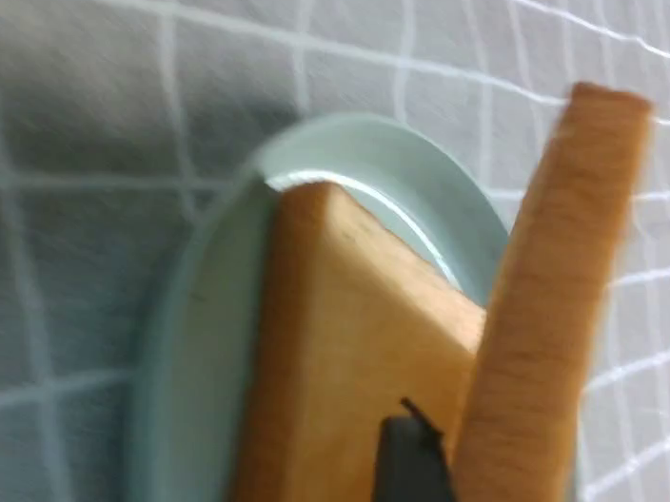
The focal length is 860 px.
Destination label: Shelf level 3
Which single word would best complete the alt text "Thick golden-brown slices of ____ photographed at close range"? Bread
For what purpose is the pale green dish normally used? It is normally used for holding or serving food.
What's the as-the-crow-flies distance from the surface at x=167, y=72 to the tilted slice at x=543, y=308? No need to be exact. 10 centimeters.
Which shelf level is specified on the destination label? The destination label specifies shelf level 3.
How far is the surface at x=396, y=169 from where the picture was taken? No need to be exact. 26 centimeters.
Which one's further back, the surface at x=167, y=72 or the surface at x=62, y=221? The surface at x=167, y=72.
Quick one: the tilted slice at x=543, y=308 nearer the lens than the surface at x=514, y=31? Yes.
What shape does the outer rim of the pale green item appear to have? A rounded oval
